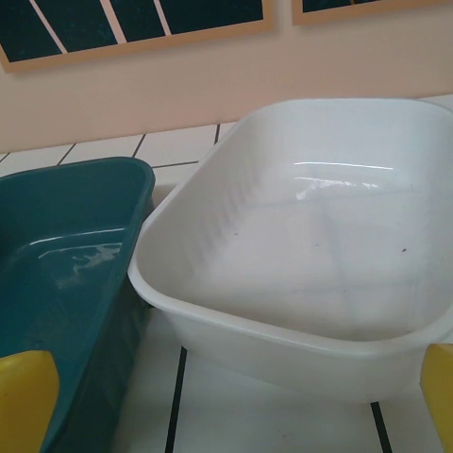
**Question:** Suppose two grippers wait at opposite side edges of the image. Which one, right or left, has the shorter reach to the teal container at 22,274?
**Answer:** Left

**Question:** Suppose a sheet of paper hides the photo's right half. Would most of the white container at 323,256 be hidden?
**Answer:** Yes

**Question:** To push the white container at 323,256 aside, should the gripper travel along the right or left part of the frame?
**Answer:** Right

